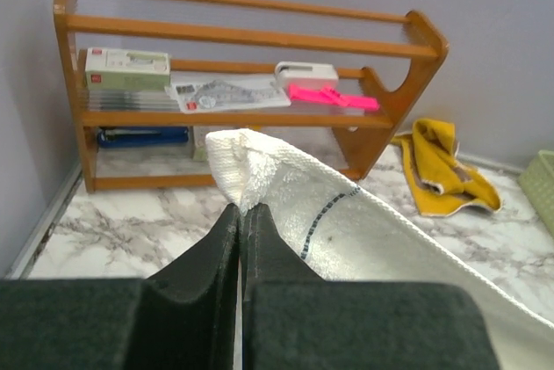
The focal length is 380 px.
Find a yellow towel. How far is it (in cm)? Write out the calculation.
Location: (448, 185)
Opposite edges: (417, 120), (461, 208)
Size in pixels = √((461 - 417)² + (208 - 120)²) = 98 px
Real size ≈ 20.0 cm
Depth = focal length · real size / size in pixels = 380 · 20.0 / 98 = 77.6 cm
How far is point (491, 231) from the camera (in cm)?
73.8
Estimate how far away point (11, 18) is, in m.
0.409
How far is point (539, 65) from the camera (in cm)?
70.4
